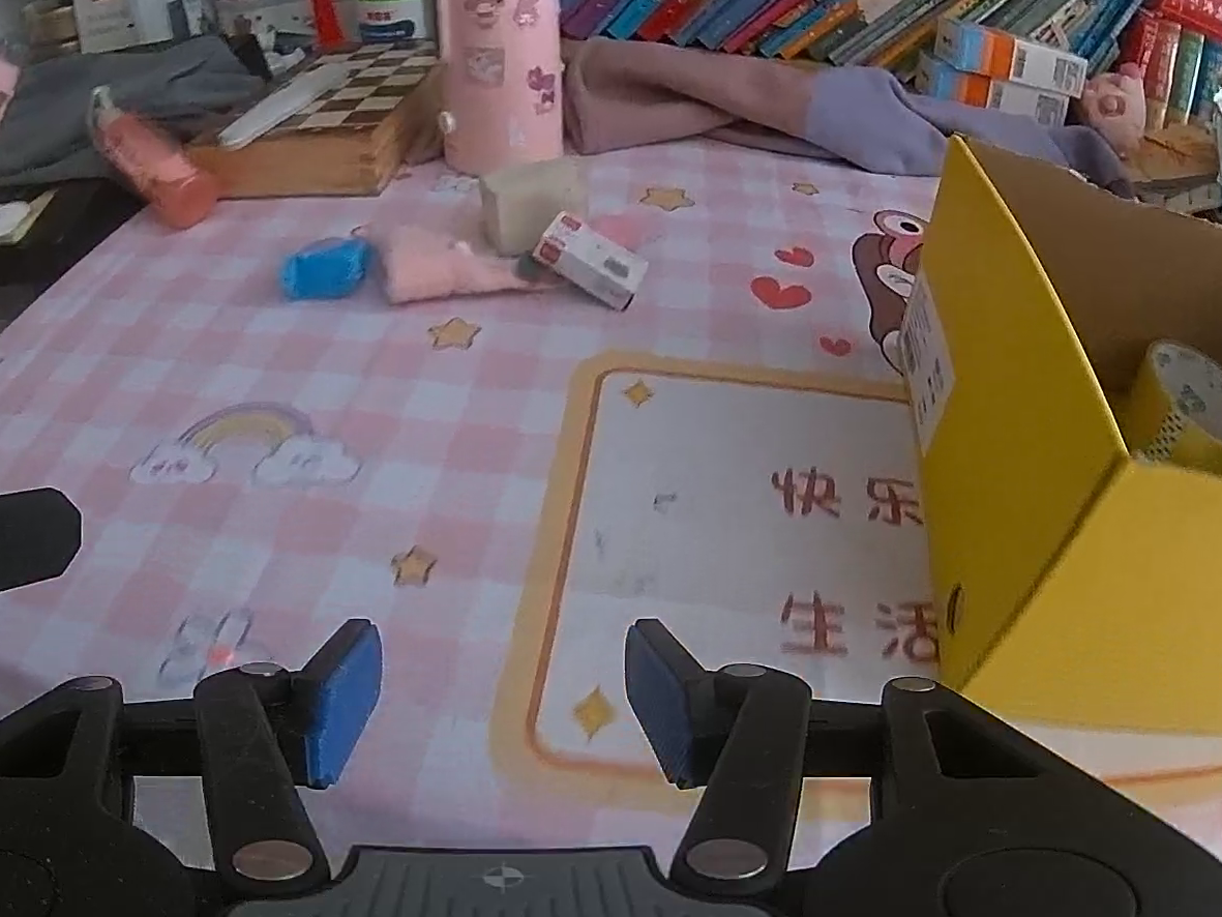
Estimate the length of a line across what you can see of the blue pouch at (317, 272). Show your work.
Actual span: about 5.0 cm
Opposite edges: (279, 280), (373, 262)
Span in pixels = sqrt((373 - 279)^2 + (280 - 262)^2) = 96 px
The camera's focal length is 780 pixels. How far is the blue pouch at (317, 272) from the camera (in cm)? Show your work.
Distance = focal length * actual span / span in pixels = 780 * 5.0 / 96 = 40.6 cm
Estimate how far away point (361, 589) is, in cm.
26.2
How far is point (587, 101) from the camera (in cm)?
52.5
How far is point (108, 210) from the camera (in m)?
0.514
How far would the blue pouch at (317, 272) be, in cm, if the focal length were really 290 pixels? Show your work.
Distance = focal length * actual span / span in pixels = 290 * 5.0 / 96 = 15.1 cm
